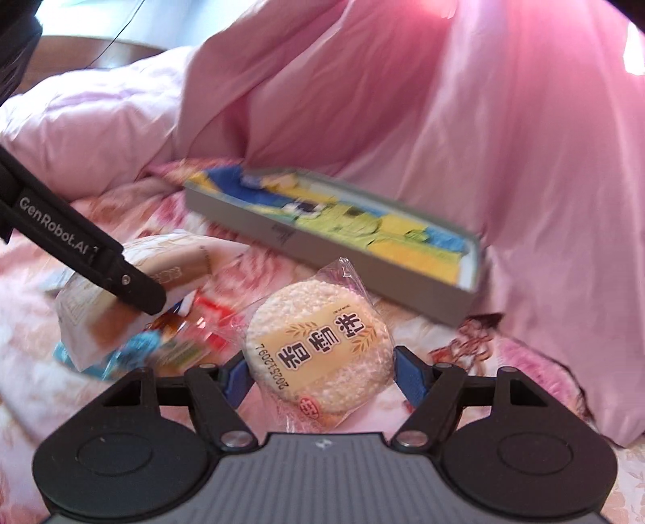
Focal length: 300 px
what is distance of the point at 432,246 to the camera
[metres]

0.411 m

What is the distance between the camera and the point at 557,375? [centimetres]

20.5 cm

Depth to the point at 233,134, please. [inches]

19.5 in

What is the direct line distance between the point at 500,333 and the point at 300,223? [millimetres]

268 mm

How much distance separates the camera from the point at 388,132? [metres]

0.532 m

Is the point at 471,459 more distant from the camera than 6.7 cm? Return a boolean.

false

